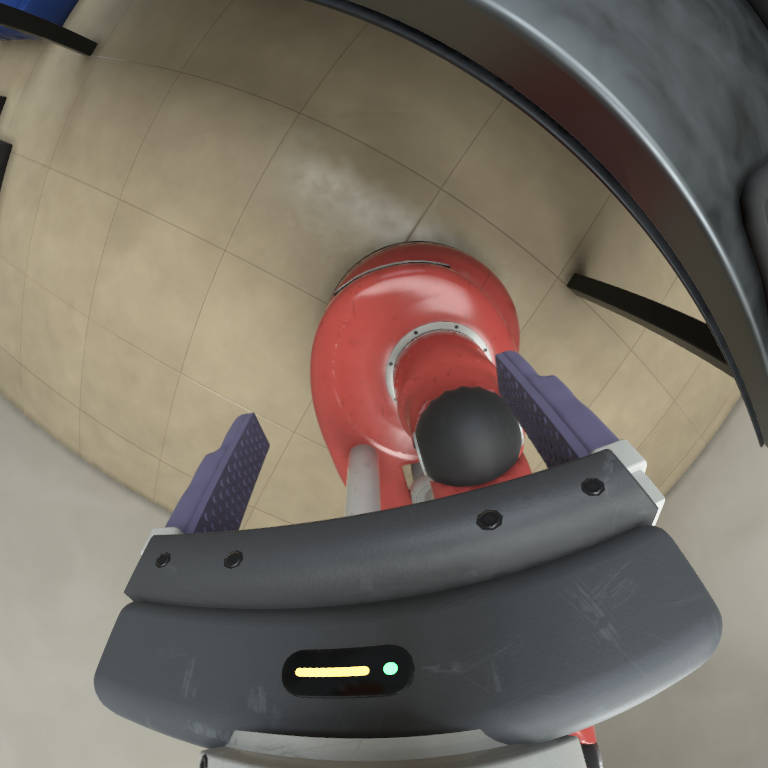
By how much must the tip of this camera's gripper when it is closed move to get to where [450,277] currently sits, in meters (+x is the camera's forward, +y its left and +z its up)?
(0.316, -0.098, 0.159)

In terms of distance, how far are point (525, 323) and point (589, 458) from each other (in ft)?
3.053

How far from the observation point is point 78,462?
1.043m

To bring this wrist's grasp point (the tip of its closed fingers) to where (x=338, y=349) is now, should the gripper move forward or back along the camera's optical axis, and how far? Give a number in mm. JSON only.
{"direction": "forward", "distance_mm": 351}

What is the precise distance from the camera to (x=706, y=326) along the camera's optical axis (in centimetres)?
40.2

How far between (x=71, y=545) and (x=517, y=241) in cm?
174.1

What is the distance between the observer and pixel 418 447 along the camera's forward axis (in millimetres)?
351

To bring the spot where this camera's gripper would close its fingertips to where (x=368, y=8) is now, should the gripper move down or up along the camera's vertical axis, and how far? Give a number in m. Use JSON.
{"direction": "up", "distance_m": 0.239}

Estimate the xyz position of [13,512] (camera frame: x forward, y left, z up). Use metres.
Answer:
(0.673, 1.351, -0.469)

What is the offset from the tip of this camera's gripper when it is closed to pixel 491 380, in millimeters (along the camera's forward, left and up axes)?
(245, -131, 13)

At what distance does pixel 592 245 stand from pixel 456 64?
87.7 centimetres

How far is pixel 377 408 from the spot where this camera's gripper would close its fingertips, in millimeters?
396

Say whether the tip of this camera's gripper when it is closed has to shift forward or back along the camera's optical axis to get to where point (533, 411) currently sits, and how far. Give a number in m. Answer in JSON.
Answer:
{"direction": "back", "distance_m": 0.044}

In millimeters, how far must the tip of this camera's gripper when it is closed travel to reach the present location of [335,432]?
426

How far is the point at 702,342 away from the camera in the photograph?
15.89 inches

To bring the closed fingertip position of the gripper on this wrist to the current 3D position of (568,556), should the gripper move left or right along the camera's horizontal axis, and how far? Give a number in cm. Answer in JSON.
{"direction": "right", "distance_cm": 3.3}

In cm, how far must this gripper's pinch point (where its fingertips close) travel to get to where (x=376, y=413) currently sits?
40.1

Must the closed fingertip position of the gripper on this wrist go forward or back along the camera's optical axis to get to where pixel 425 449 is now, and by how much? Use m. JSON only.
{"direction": "forward", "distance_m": 0.186}

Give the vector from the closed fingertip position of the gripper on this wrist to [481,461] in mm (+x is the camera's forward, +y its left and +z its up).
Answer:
(158, -95, -64)

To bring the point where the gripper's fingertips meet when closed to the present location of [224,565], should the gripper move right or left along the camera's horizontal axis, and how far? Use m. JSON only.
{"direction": "left", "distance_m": 0.028}
